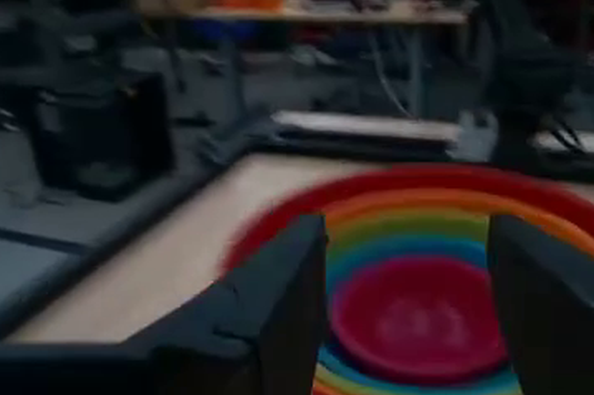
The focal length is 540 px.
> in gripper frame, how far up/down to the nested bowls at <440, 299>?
down by 16.9cm
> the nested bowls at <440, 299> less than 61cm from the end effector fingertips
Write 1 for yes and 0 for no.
1
